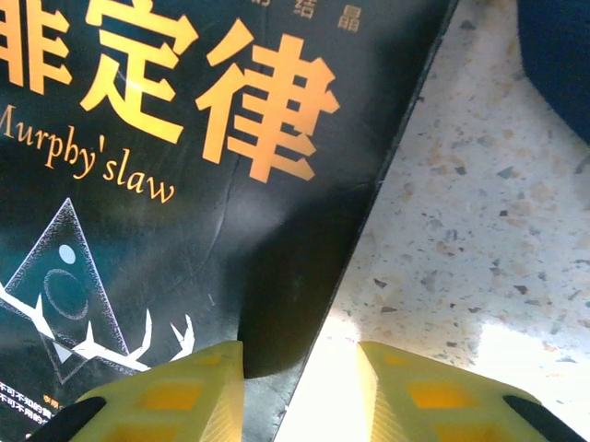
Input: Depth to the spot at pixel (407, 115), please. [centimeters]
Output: 6.6 cm
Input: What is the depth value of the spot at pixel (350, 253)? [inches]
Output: 3.1 in
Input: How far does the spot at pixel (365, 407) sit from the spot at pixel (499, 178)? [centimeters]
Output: 5.9 cm
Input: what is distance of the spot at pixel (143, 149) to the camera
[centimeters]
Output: 8.1 cm
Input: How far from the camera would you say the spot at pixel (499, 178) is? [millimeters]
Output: 74 mm
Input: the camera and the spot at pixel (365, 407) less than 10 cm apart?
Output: Yes
